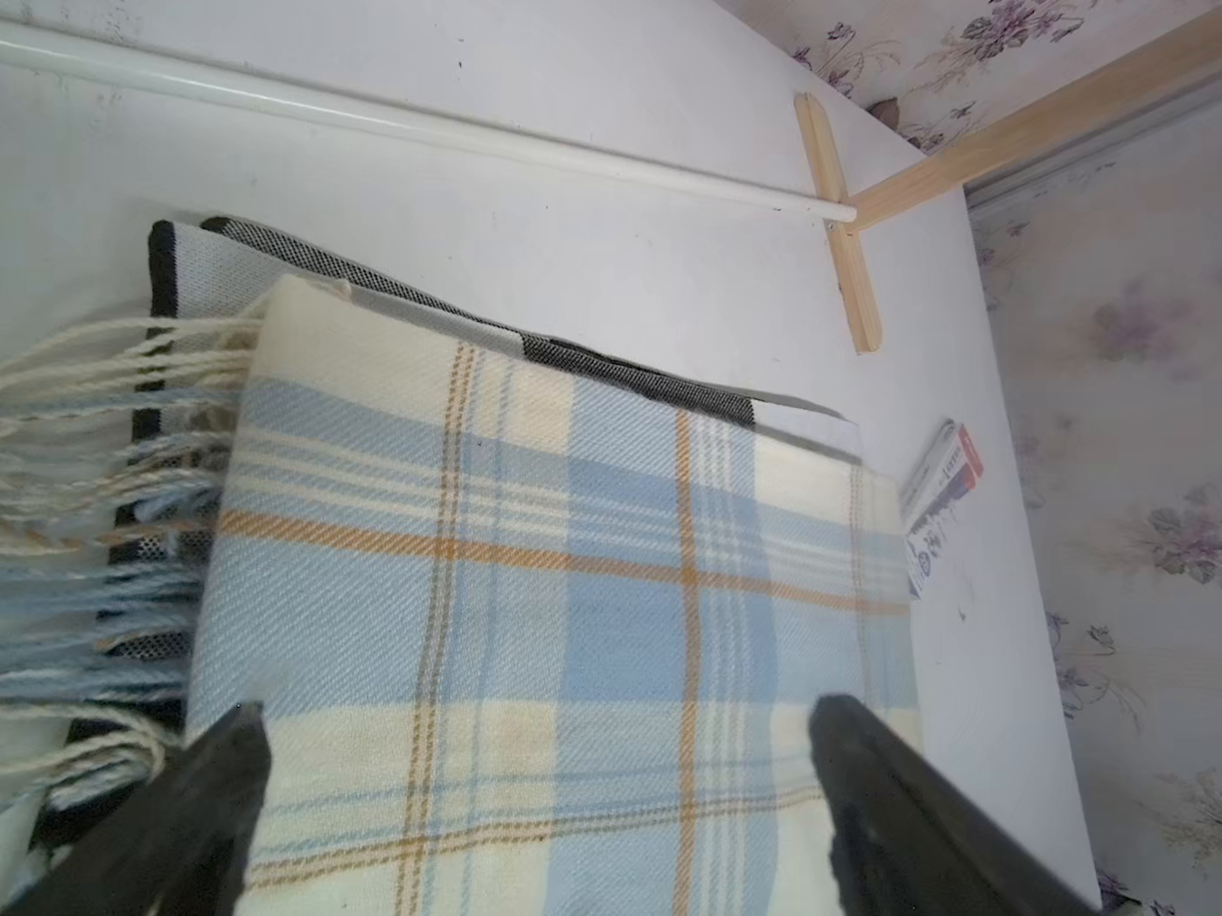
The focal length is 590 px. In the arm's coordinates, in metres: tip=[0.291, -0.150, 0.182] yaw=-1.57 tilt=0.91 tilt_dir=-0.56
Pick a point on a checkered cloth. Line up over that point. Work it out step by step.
Checkered cloth: pixel (543, 598)
Where the gripper would land: (328, 638)
Gap right in the image ≈ 0.091 m
Gap up in the image ≈ 0.009 m
Image right, in the arm's axes = (cos(yaw), sin(yaw)) = (cos(-1.57), sin(-1.57)) = (0.001, -1.000)
Image up, in the arm's axes = (-sin(yaw), cos(yaw)) = (1.000, 0.001)
Move = gap right × image right + gap up × image up = 0.091 × (0.001, -1.000) + 0.009 × (1.000, 0.001) = (0.009, -0.091) m
New position = tip + move = (0.291, -0.150) + (0.009, -0.091) = (0.300, -0.241) m
Length of the move = √(0.009² + (-0.091)²) = 0.091 m
Lined up to begin with (within 0.02 m)? 0.091 ≥ 0.02, so no
